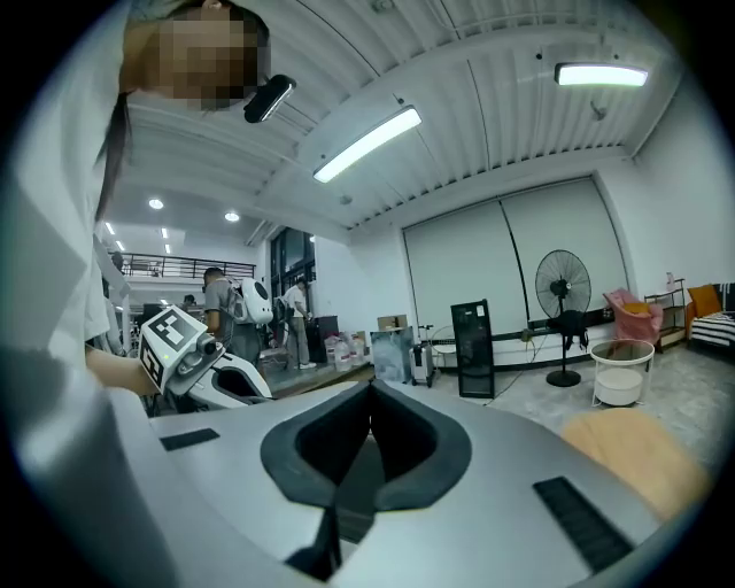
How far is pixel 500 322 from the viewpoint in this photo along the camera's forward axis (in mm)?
2241

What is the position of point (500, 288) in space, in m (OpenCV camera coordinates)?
(1.928, -0.058, 2.242)

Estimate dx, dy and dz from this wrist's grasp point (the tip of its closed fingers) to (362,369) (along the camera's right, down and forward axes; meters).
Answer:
(-0.142, 1.275, 2.753)

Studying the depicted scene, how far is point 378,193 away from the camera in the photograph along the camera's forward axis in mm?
2556

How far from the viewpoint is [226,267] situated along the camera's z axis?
5.442 m

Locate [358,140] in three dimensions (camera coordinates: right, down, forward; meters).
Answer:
(-0.106, -1.340, 1.237)

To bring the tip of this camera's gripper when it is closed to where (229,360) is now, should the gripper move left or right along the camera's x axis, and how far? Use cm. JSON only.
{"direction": "left", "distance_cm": 20.3}

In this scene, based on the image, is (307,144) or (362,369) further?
(362,369)

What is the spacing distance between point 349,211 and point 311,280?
244.4 cm

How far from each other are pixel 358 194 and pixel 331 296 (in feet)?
7.531

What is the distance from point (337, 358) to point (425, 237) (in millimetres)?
2600

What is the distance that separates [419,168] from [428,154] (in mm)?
259

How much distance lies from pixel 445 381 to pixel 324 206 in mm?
3276

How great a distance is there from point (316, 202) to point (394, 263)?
1677mm

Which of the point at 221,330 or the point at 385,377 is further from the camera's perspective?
the point at 385,377

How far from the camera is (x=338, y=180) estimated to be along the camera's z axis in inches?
84.65

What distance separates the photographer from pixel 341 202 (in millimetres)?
2064

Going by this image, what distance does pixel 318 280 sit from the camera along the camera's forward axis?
4223mm

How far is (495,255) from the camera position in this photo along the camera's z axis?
2.272 meters

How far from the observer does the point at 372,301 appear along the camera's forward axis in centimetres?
329.4

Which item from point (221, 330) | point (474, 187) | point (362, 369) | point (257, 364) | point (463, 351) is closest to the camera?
point (221, 330)

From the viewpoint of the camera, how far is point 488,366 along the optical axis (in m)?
1.518

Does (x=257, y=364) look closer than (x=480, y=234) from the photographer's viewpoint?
Yes

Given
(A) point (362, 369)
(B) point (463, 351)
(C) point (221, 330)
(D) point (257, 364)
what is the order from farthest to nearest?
1. (A) point (362, 369)
2. (B) point (463, 351)
3. (D) point (257, 364)
4. (C) point (221, 330)

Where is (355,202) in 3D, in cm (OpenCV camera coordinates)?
(-26.0, -151.4, 271.4)

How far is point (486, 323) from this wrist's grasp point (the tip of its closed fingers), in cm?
189.0

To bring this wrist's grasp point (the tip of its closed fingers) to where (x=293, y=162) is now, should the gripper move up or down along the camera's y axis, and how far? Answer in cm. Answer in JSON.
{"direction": "up", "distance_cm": 140.2}
